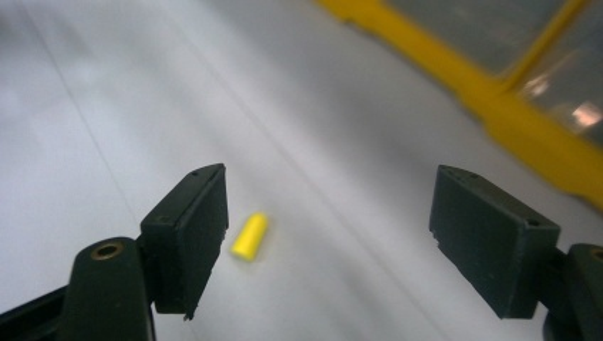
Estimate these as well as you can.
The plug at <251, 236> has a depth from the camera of 15.5 centimetres.
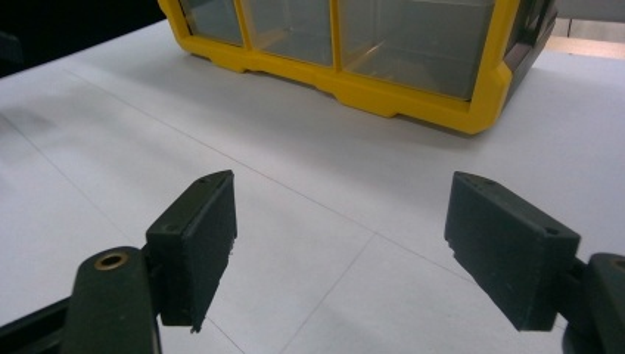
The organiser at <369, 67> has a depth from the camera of 26.6 centimetres.
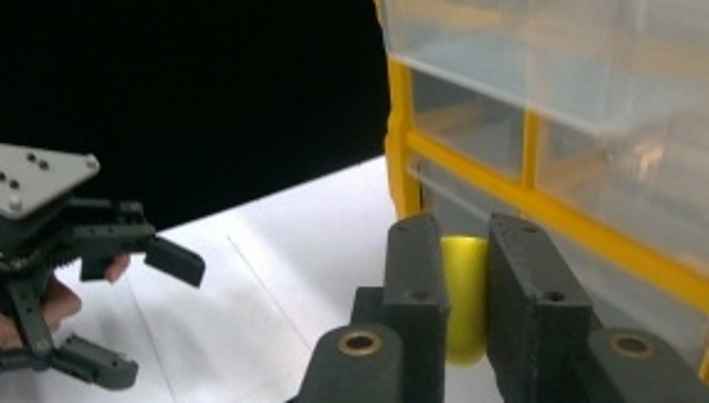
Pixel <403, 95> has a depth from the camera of 38.2 centimetres.
